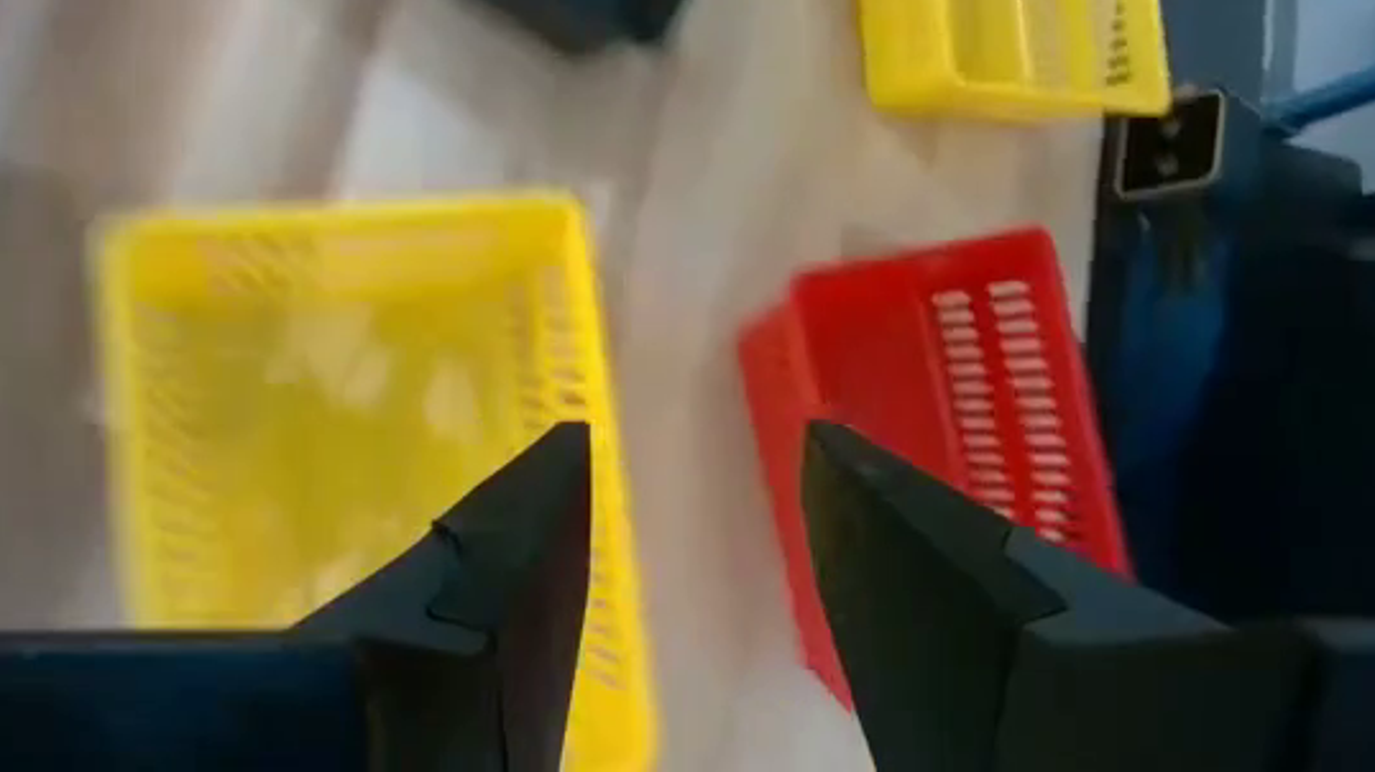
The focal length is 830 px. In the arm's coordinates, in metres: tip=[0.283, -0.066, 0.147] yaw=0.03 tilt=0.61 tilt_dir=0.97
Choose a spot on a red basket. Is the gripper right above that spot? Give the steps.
Red basket: at (913, 346)
Where the gripper would land: (465, 446)
Error right in the picture ≈ 0.179 m
Error up in the picture ≈ 0.038 m
Picture right, in the arm's axes = (cos(yaw), sin(yaw)) = (cos(0.03), sin(0.03)) = (1.000, 0.030)
Picture up, in the arm's axes = (-sin(yaw), cos(yaw)) = (-0.030, 1.000)
Move = error right · picture right + error up · picture up = 0.179 · (1.000, 0.030) + 0.038 · (-0.030, 1.000) = (0.178, 0.043) m
Target = tip + move = (0.283, -0.066) + (0.178, 0.043) = (0.461, -0.023) m
Length of the move = √(0.178² + 0.043²) = 0.183 m
Lined up (within 0.02 m)? 0.183 ≥ 0.02, so no
